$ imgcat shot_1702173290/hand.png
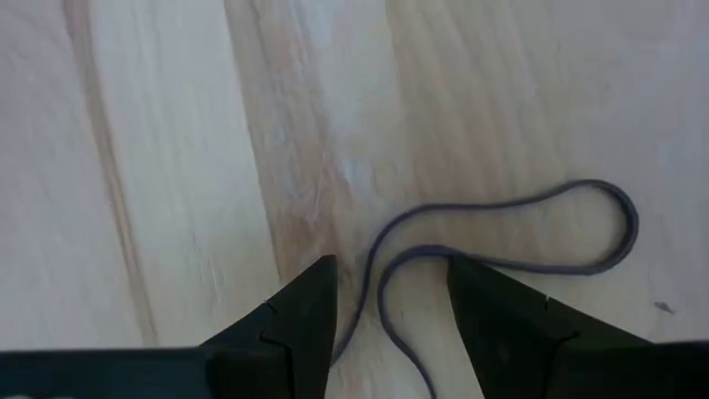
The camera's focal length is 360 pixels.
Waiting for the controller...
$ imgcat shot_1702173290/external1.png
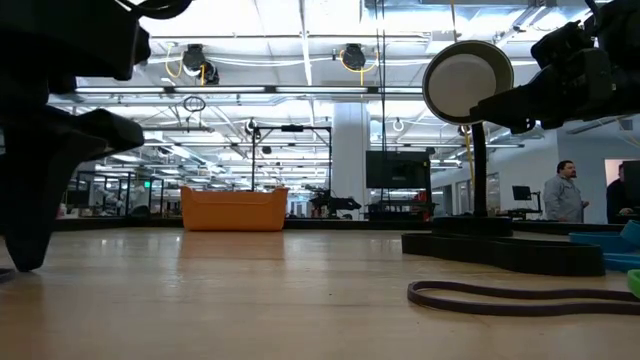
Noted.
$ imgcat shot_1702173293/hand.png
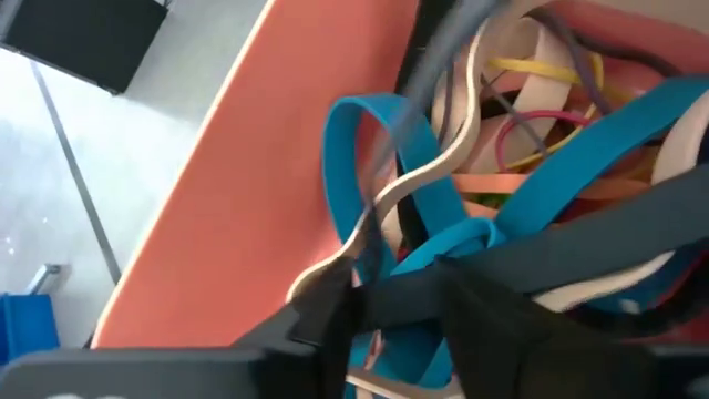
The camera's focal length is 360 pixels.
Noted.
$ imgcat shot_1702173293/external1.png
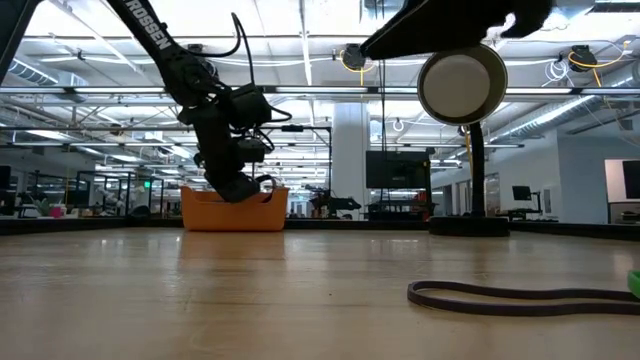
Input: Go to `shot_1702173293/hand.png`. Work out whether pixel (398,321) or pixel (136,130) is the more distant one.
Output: pixel (136,130)
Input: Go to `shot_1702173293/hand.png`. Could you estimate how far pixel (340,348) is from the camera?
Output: 7.8 centimetres
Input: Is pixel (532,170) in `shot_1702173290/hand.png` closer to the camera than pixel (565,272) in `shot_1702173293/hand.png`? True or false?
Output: false
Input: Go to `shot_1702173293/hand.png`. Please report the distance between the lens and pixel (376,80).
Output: 14.2 centimetres
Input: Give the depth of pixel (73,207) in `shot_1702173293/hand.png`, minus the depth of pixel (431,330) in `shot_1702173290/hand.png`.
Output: 200.8 centimetres
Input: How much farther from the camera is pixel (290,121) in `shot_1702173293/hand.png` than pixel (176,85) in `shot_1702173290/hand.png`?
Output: 2.3 centimetres
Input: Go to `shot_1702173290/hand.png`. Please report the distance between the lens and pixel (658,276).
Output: 11.2 centimetres
